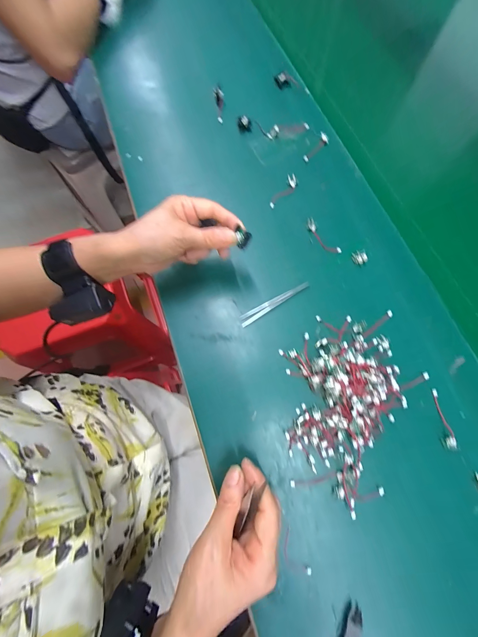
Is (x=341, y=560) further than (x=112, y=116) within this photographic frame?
No

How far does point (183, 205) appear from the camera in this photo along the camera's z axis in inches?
11.71

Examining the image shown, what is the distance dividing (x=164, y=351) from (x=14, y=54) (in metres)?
0.841

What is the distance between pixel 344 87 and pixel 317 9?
1.129ft

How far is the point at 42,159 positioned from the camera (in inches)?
56.45

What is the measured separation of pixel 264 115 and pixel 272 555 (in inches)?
27.84

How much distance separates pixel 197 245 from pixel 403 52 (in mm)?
1796

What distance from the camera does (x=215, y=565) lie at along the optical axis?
0.211 metres

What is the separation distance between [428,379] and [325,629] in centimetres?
27.6

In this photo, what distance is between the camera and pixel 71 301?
0.303m

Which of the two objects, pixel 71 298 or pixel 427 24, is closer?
pixel 71 298

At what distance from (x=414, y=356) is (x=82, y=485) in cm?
37.2

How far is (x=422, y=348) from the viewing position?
0.327 metres

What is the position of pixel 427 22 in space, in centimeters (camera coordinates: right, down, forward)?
(85.2, -134.2, 119.3)

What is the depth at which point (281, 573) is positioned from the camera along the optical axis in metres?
0.273

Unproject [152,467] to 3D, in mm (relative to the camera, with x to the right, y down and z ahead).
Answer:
(-117, 202, 357)

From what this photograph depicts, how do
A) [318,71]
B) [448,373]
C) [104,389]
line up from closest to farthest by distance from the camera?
[448,373]
[104,389]
[318,71]

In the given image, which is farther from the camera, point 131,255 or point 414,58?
point 414,58

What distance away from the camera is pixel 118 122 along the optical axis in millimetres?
535

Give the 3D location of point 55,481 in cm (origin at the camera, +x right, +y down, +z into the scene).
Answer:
(-13.1, 11.6, 18.8)

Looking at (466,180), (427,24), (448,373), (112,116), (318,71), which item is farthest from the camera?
(318,71)

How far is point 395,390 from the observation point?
303 mm

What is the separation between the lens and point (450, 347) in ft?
1.066
